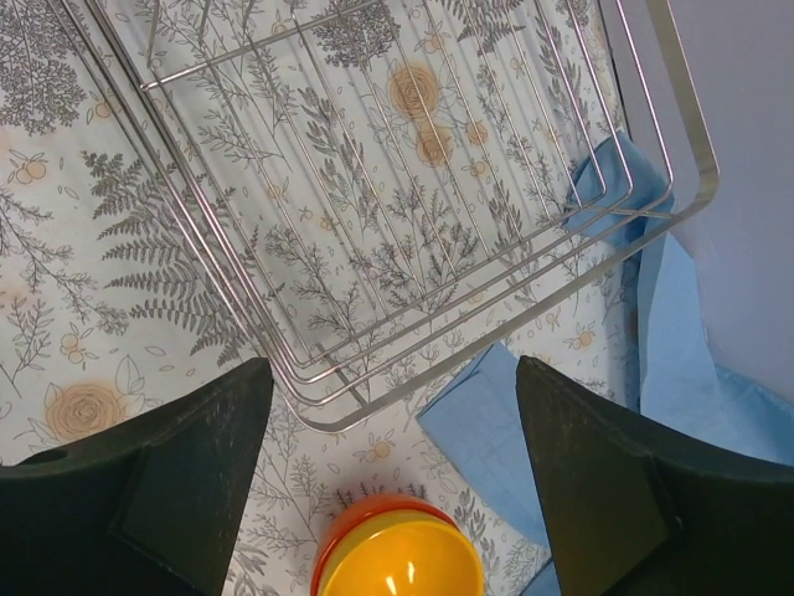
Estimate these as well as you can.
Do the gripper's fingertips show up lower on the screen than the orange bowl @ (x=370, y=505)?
No.
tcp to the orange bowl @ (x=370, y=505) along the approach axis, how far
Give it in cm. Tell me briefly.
Estimated 2.4 centimeters.
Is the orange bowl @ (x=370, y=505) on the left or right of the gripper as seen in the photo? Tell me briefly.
From what I can see, left.
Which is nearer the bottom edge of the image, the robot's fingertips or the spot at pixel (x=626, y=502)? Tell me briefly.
The spot at pixel (x=626, y=502) is closer to the bottom edge than the robot's fingertips.
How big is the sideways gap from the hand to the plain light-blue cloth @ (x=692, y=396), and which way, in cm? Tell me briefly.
27.0 centimeters to the right, more or less.
